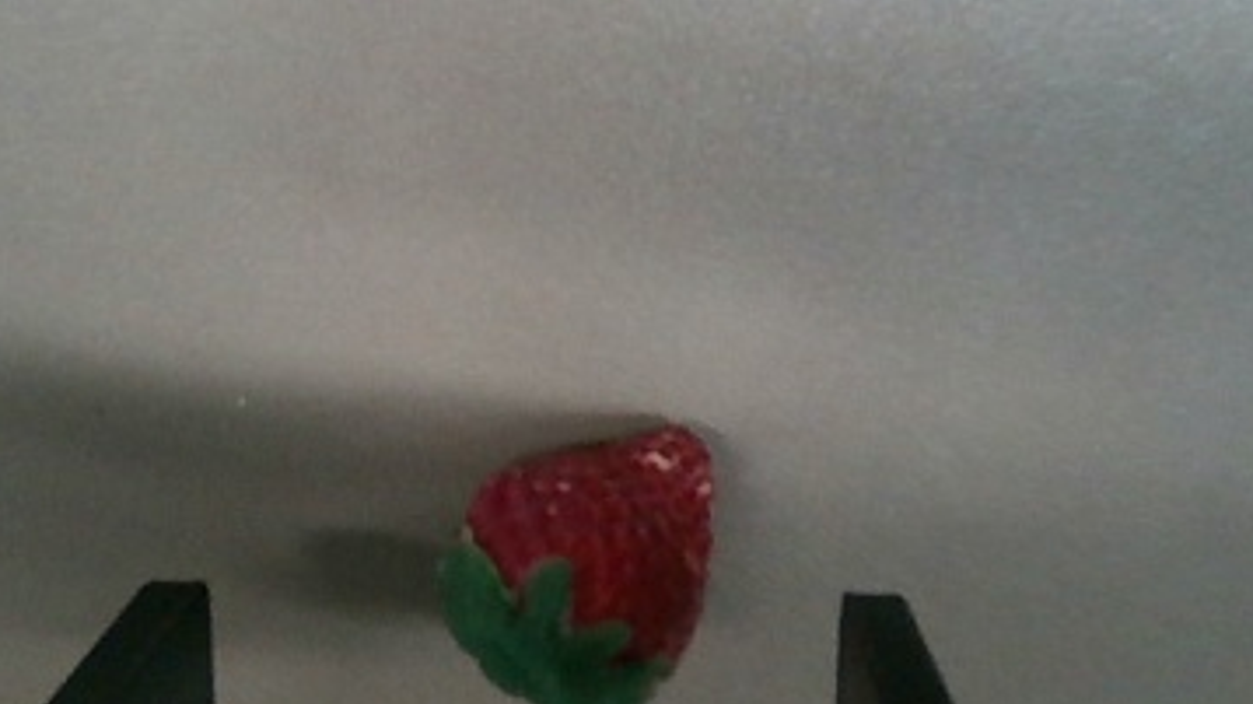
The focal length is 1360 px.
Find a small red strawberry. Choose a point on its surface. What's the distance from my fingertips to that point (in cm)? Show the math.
Where the fingertips would meet: at (524, 693), depth ≈ 16.4 cm
Small red strawberry: at (579, 558), depth ≈ 15.7 cm
Forward = object depth − fingertip depth = 15.7 − 16.4 = -0.7 cm
Right of the fingertips ≈ 0.7 cm
Down from the fingertips ≈ -1.8 cm
Distance = √(forward² + right² + down²) = √((-0.7)² + 0.7² + (-1.8)²) = 2.1 cm
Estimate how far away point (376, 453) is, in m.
0.169
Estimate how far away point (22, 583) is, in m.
0.168
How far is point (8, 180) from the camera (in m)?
0.157
